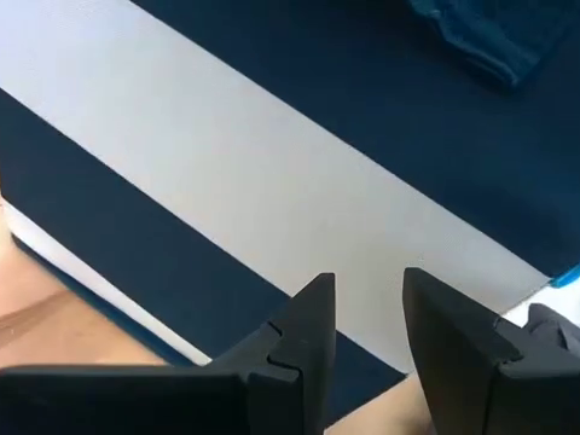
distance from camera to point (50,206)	0.18 m
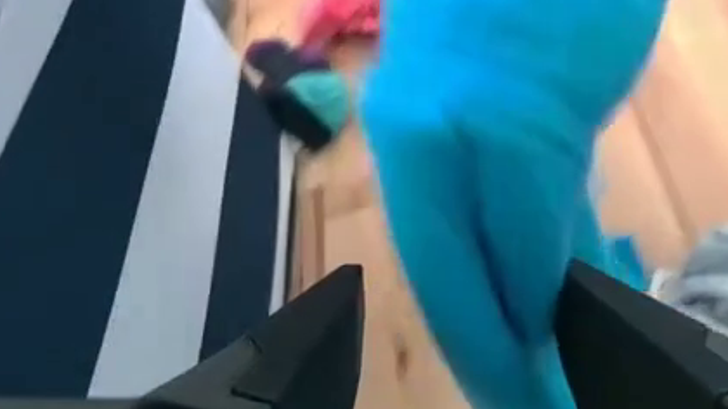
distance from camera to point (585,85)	0.09 m
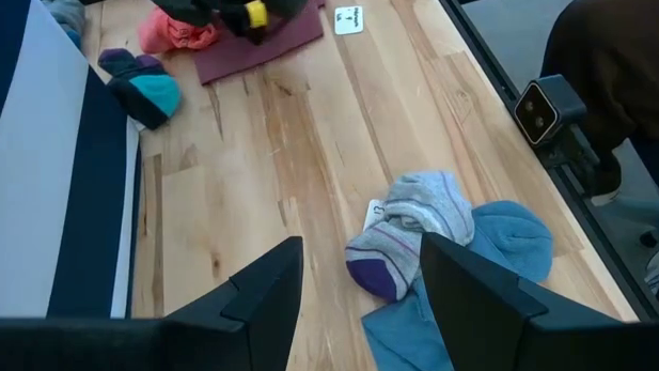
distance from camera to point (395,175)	0.33 m
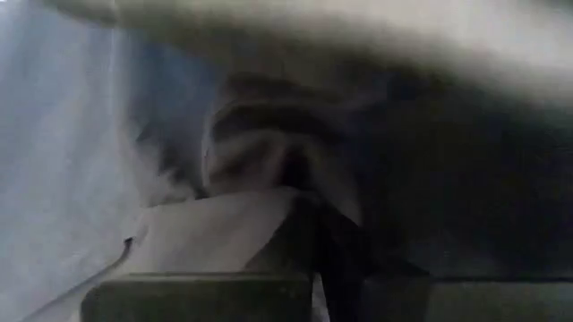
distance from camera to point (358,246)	0.07 m
